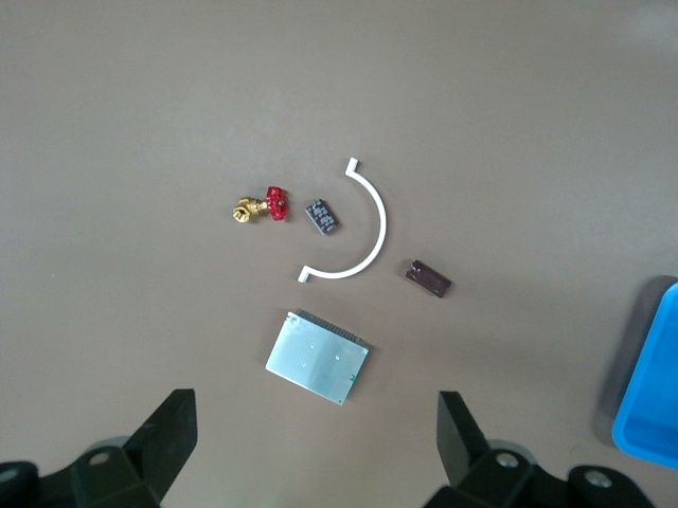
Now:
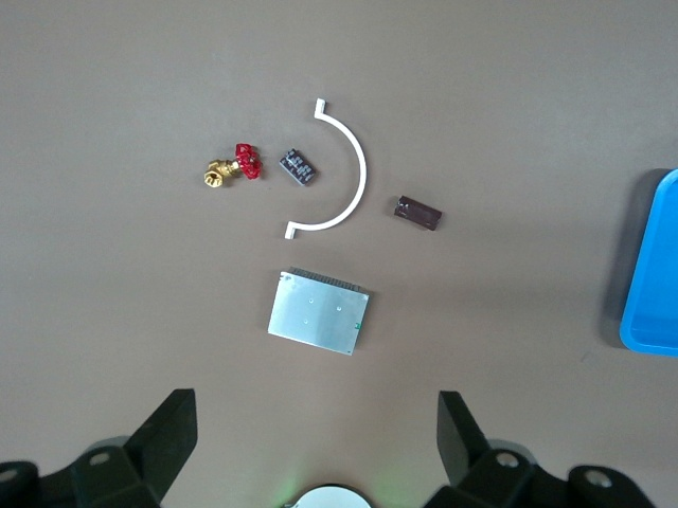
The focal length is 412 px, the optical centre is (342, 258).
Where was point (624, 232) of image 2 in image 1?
[627, 331]
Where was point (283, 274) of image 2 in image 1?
[290, 315]
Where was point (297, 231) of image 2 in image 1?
[310, 276]
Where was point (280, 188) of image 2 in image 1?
[301, 233]
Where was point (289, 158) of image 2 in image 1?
[315, 207]
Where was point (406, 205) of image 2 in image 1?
[418, 270]
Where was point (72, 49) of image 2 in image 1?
[139, 78]
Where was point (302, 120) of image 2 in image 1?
[333, 174]
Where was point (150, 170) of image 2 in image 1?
[185, 196]
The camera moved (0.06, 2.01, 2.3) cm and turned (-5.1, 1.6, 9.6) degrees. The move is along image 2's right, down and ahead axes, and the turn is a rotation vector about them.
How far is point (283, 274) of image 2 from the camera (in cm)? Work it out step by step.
Match in image 1: (290, 315)
Lens distortion: small
With the camera's turn undone = (290, 315) rotated by (5.1, -1.6, -9.6) degrees = (286, 287)
Shift in y = 287 - 274 = 13 px
Pixels from centre = 287 - 258 = 29 px
Depth = (focal length × move down - pixels from centre × move ahead) / shift = (412 × 2.01 - 29 × 2.3) / 13 = (828.12 - 66.7) / 13 = 761.42 / 13 = 58.6 cm
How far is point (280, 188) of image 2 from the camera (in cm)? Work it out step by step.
Match in image 1: (301, 233)
Lens distortion: small
With the camera's turn undone = (301, 233) rotated by (5.1, -1.6, -9.6) degrees = (282, 204)
Shift in y = 204 - 188 = 16 px
Pixels from centre = 204 - 258 = -54 px
Depth = (focal length × move down - pixels from centre × move ahead) / shift = (412 × 2.01 - (-54) × 2.3) / 16 = (828.12 - (-124.2)) / 16 = 952.32 / 16 = 59.5 cm
